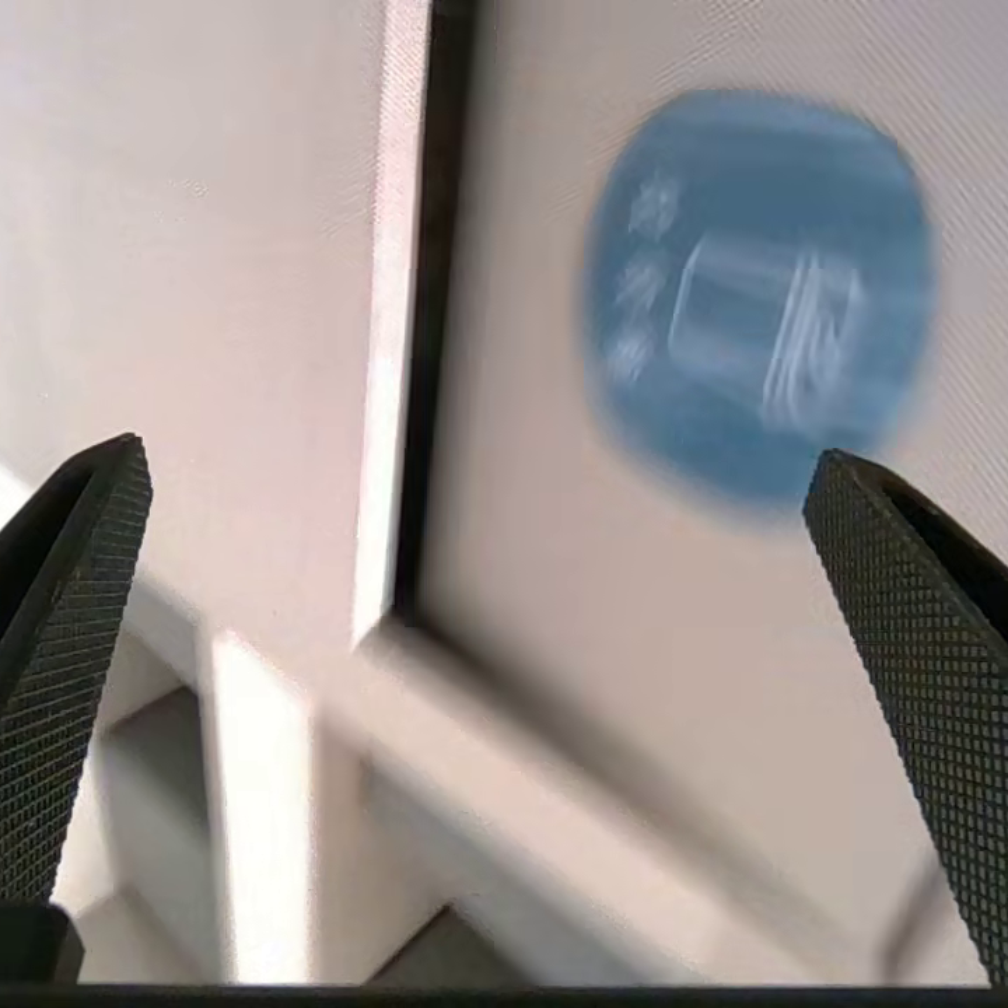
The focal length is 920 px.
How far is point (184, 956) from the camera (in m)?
1.016
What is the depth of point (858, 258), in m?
0.174
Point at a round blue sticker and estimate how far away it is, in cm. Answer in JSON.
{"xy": [762, 247], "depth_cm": 18.7}
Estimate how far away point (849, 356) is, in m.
0.182
